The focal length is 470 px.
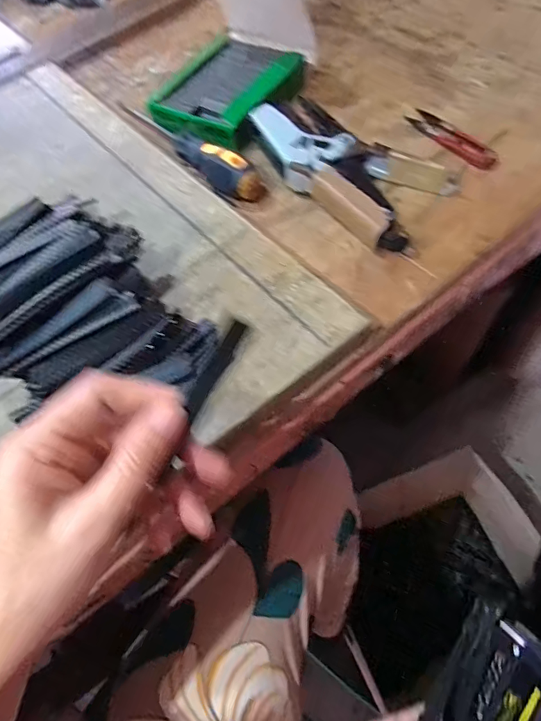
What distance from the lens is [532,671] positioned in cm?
21.1

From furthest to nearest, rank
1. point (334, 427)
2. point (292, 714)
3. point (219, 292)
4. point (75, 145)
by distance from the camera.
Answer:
point (334, 427) > point (75, 145) > point (292, 714) > point (219, 292)

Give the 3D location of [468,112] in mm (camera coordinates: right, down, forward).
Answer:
(184, -231, 449)

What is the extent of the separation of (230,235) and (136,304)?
0.108 m

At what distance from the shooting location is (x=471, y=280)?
37.5 centimetres

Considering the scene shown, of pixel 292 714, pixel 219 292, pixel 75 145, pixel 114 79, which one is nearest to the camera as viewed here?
pixel 219 292

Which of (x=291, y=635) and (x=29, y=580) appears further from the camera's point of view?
(x=291, y=635)

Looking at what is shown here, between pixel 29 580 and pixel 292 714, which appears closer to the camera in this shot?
pixel 29 580

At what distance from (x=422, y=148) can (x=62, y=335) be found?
1.140 feet

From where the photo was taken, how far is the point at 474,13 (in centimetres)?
53.2

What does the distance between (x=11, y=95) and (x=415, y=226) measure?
0.462 metres

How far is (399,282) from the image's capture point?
1.178 feet

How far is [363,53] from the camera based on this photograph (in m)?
0.520

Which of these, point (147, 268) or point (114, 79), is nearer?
point (147, 268)

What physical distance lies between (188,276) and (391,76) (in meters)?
0.323

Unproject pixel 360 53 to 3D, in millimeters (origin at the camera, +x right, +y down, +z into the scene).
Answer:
(97, -332, 521)

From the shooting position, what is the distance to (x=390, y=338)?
13.81 inches

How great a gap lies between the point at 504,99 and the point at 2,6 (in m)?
0.706

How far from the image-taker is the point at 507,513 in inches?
31.28

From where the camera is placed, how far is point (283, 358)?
0.306 m

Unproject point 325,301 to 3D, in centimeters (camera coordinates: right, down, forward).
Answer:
(3.8, -4.0, 32.4)

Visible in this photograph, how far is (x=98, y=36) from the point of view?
2.012ft
